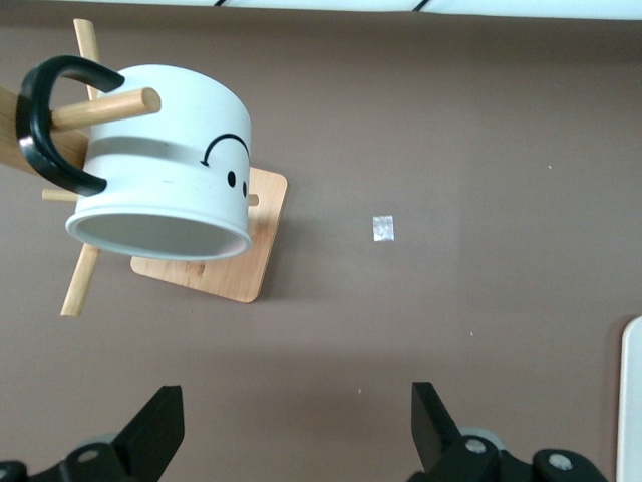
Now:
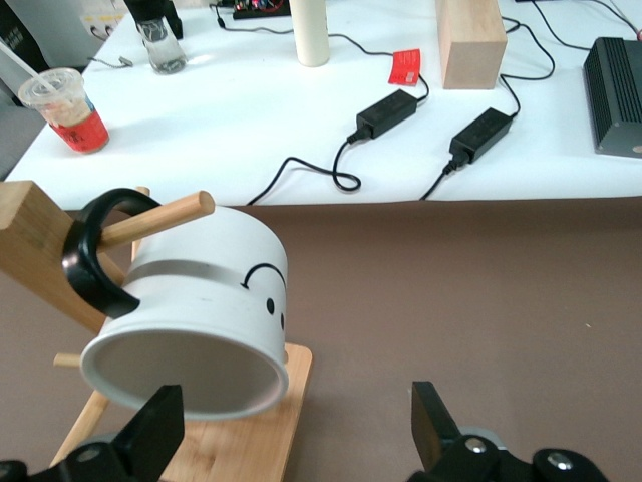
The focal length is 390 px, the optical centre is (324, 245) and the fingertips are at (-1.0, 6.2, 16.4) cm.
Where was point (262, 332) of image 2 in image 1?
[225, 207]
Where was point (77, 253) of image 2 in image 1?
[31, 135]
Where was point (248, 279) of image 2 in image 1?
[207, 155]
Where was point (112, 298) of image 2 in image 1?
[78, 181]
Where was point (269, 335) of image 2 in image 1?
[232, 208]
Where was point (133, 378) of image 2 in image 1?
[117, 235]
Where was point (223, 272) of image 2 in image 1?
[182, 151]
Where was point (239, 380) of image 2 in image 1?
[211, 234]
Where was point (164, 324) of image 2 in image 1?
[133, 208]
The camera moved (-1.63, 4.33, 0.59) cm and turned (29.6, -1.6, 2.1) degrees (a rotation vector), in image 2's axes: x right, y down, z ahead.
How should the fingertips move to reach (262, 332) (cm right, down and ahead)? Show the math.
Same point in image 1: (225, 207)
Lens distortion: small
Corrected for the turn = (225, 207) rotated by (-29.6, 1.6, -2.1) degrees = (231, 422)
Disparity in y = 422 - 332 = 90 px
Pixels from centre = 422 - 245 = 177 px
Depth = (focal length × move down - pixels from centre × move ahead) / disparity = (390 × 4.33 - 177 × 0.59) / 90 = (1688.7 - 104.43) / 90 = 1584.27 / 90 = 17.6 cm
Right of the camera = (x - centre x) × depth / focal length = (262 - 324) × 17.6 / 390 = -2.8 cm
Down from the camera = (y - centre y) × depth / focal length = (332 - 245) × 17.6 / 390 = 3.9 cm
Offset = (right, down, depth) - fingertips = (-2.8, 3.9, 17.6) - (-1.0, 6.2, 16.4) = (-1.8, -2.3, 1.2) cm
Between the fingers? no
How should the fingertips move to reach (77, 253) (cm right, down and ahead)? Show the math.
Same point in image 1: (31, 135)
Lens distortion: small
Corrected for the turn = (31, 135) rotated by (-29.6, 1.6, -2.1) degrees = (48, 352)
Disparity in y = 352 - 253 = 99 px
Pixels from centre = 352 - 245 = 107 px
Depth = (focal length × move down - pixels from centre × move ahead) / disparity = (390 × 4.33 - 107 × 0.59) / 99 = (1688.7 - 63.13) / 99 = 1625.57 / 99 = 16.4 cm
Right of the camera = (x - centre x) × depth / focal length = (77 - 324) × 16.4 / 390 = -10.4 cm
Down from the camera = (y - centre y) × depth / focal length = (253 - 245) × 16.4 / 390 = 0.3 cm
Offset = (right, down, depth) - fingertips = (-10.4, 0.3, 16.4) - (-1.0, 6.2, 16.4) = (-9.4, -5.9, 0.0) cm
Between the fingers? no
